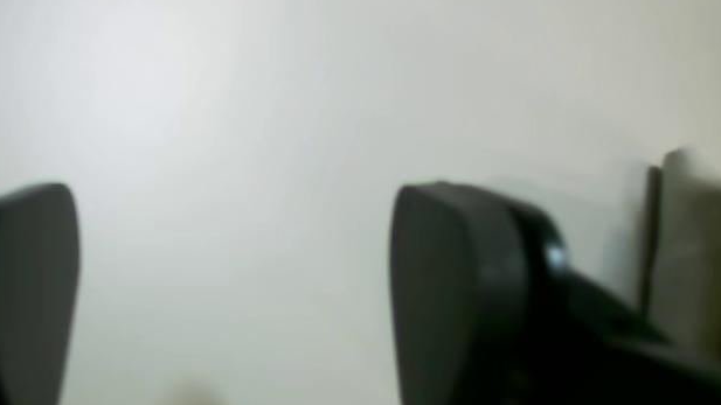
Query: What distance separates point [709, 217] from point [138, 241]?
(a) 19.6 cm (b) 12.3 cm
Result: (a)
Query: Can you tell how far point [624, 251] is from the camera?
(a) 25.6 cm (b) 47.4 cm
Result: (a)
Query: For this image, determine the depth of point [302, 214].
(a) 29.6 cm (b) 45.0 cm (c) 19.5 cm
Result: (c)
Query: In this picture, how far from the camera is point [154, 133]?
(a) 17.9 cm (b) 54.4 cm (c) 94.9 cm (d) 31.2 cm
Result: (a)
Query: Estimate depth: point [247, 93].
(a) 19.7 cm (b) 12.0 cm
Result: (a)
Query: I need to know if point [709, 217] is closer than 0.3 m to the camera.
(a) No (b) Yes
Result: (b)
